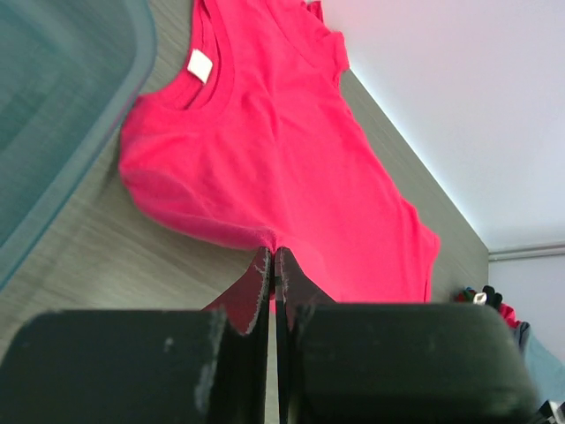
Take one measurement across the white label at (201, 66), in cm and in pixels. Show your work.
Actual span ≈ 2.5 cm
Edges: (190, 57), (209, 72)
Span in the image = √((209 - 190)² + (72 - 57)²) = 24 px
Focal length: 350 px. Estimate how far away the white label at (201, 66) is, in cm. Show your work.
Distance = focal length · actual span / span in the image = 350 · 2.5 / 24 = 36.5 cm
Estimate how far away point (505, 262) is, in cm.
94.7
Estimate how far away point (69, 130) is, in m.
0.284
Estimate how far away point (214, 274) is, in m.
0.348
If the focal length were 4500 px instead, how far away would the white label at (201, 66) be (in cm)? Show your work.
Distance = focal length · actual span / span in the image = 4500 · 2.5 / 24 = 468.8 cm
